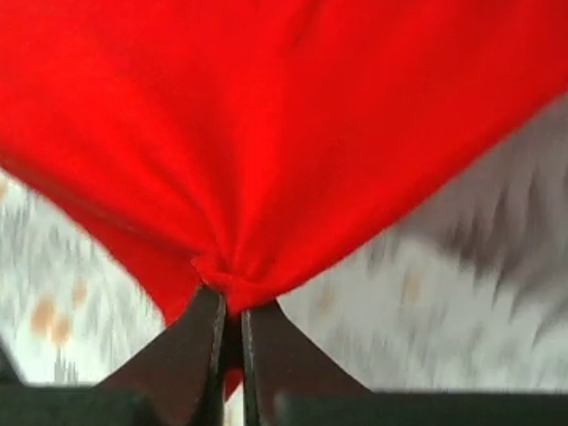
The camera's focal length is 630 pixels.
**Question:** The point at (84,378) closer than 20cm to the lens?
**Answer:** No.

**Question:** Depth of the point at (530,167) from the viewer? Roughly is fine.
**Answer:** About 38cm.

**Question:** Distance from the point at (293,341) to the point at (84,378)? Roughly is fine.
**Answer:** About 49cm.

**Question:** What's the range from the camera to the point at (556,221)? Roughly is fine.
**Answer:** About 36cm.

**Question:** Give the depth of the point at (245,297) relative to the camera. Roughly is fine.
**Answer:** About 12cm.

